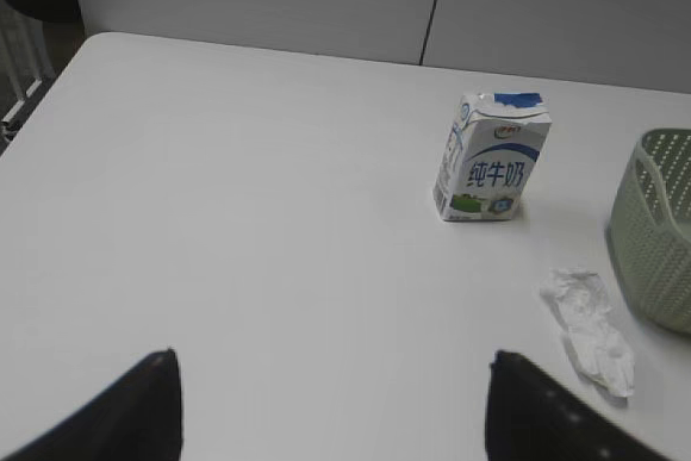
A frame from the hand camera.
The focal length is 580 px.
the basket located at (655, 228) horizontal offset from tool tip ... 23.2cm right
the carton located at (499, 131) fingertip range ... 37.9cm
approach-axis distance from the fingertips to the basket located at (655, 228) ... 29.6cm
